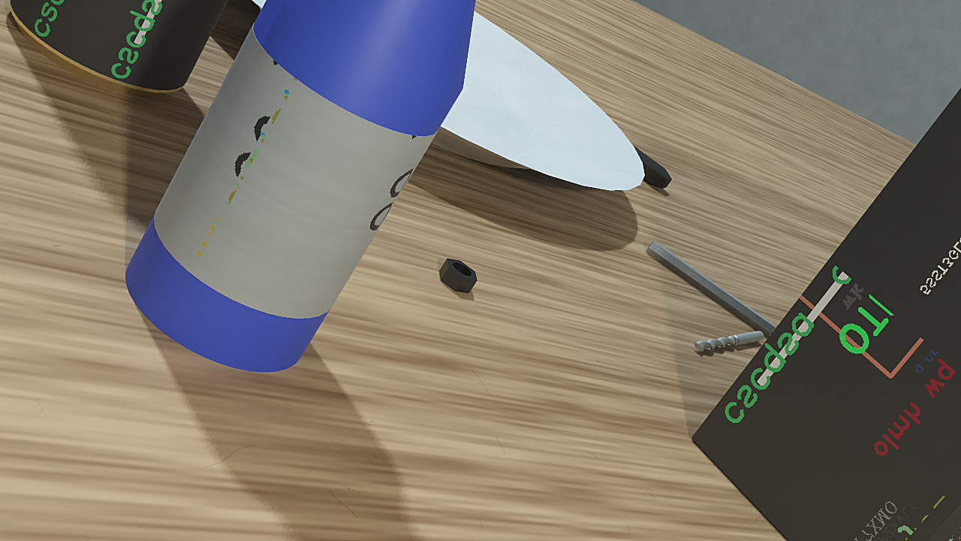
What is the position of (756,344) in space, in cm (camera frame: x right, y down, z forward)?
(10.6, 2.8, 47.3)

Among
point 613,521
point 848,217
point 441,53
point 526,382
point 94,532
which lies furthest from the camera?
point 848,217

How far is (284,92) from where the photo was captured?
0.236 m

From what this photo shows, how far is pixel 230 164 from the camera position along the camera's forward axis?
24.4 centimetres

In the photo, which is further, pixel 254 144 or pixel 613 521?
pixel 613 521

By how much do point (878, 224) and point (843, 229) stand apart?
46.3 cm

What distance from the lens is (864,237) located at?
1.085ft

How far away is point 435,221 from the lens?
39.6 cm

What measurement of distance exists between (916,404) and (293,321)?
0.537ft

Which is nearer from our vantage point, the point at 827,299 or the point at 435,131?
the point at 435,131

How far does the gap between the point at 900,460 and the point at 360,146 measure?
170 mm

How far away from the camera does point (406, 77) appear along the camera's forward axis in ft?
0.770

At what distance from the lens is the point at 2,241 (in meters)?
0.252

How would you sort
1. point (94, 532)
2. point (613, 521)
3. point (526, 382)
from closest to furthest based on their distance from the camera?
1. point (94, 532)
2. point (613, 521)
3. point (526, 382)

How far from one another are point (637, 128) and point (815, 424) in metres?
0.378

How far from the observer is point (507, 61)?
0.588 meters

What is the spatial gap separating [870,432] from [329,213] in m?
0.163

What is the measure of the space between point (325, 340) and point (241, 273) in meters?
0.047

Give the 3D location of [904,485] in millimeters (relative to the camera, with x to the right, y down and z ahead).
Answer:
(109, 55, 317)

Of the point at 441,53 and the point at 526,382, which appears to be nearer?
the point at 441,53

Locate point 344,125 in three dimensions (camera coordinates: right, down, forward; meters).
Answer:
(-0.026, -0.028, 0.237)

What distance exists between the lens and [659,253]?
0.494 m

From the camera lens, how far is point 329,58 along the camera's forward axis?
0.761ft
